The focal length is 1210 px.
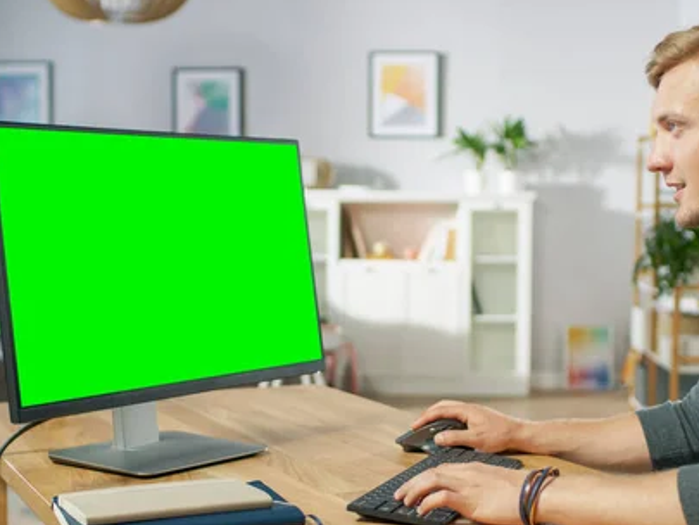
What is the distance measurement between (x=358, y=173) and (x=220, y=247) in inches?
238

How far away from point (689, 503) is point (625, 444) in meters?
0.46

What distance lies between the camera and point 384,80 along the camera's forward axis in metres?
7.64

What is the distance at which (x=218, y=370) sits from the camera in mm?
1653

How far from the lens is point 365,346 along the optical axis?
7.24 m

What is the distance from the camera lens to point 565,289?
757 centimetres

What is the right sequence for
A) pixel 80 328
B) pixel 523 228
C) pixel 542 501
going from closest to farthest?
pixel 542 501, pixel 80 328, pixel 523 228

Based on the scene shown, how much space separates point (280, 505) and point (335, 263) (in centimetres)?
590

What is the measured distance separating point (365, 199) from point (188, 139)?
18.2ft

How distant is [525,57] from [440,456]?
6.28m

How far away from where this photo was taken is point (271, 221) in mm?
1752

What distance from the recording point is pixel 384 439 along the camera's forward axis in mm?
1749

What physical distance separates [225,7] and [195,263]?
6304mm

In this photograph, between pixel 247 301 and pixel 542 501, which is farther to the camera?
pixel 247 301

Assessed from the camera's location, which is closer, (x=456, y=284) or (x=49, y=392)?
(x=49, y=392)

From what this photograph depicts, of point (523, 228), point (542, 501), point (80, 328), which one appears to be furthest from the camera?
point (523, 228)

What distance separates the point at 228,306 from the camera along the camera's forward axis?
1.68m

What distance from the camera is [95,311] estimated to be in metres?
1.51

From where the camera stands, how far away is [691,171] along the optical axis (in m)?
1.35

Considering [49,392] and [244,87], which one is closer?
[49,392]

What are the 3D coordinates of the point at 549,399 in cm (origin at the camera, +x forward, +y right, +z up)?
(701, 117, -80)

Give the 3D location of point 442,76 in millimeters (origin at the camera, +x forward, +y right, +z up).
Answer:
(7620, 588, 1171)

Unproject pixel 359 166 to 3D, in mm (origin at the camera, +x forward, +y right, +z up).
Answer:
(7685, 66, 608)
